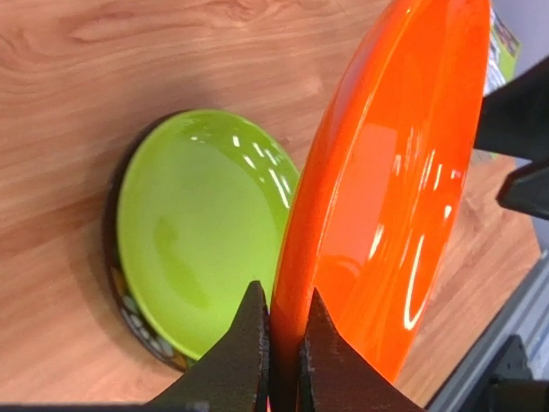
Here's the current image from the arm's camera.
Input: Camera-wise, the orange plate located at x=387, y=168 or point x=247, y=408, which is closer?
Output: Point x=247, y=408.
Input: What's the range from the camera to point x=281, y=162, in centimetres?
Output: 39.0 centimetres.
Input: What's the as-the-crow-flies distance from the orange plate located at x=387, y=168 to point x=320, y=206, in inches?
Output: 3.9 inches.
